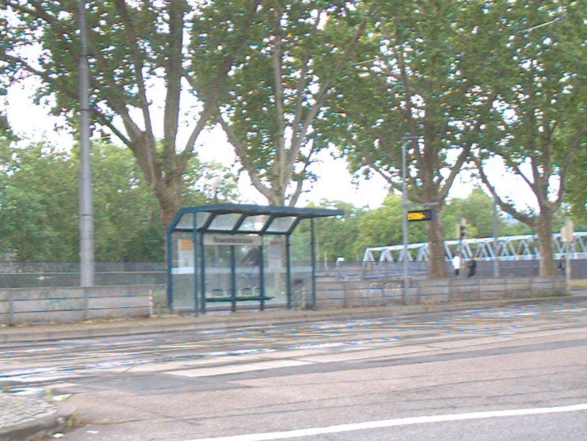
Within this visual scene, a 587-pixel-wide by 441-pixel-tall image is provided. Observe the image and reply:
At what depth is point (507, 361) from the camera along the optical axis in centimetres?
1407

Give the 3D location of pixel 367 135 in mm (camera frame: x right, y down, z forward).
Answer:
(3395, -3721, 49110)

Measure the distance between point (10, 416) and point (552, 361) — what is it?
8127 millimetres

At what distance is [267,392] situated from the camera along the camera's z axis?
1071 centimetres

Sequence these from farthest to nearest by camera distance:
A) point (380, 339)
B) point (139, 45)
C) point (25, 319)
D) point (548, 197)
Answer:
point (548, 197)
point (139, 45)
point (25, 319)
point (380, 339)

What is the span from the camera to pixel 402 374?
12.6 meters

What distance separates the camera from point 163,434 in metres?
8.28

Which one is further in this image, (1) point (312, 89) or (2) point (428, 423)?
(1) point (312, 89)

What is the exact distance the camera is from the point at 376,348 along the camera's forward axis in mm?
15313

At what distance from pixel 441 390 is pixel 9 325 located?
1201 centimetres

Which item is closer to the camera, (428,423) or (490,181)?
(428,423)

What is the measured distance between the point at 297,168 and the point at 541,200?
63.3 ft

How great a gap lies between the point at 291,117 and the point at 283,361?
28996 mm

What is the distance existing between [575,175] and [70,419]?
57.8m

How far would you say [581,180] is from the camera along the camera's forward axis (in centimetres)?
6967

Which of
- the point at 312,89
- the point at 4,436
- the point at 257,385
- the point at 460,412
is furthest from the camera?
the point at 312,89

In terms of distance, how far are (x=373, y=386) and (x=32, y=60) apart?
2387 cm

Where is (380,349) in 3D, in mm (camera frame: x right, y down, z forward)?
(1249, 1759, 15200)

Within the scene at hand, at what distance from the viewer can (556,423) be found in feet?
30.8

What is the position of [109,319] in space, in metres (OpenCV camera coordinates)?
(-4.02, 2.07, 22.72)

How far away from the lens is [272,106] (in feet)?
134

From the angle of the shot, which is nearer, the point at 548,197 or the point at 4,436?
the point at 4,436

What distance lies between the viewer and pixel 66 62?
32315 millimetres
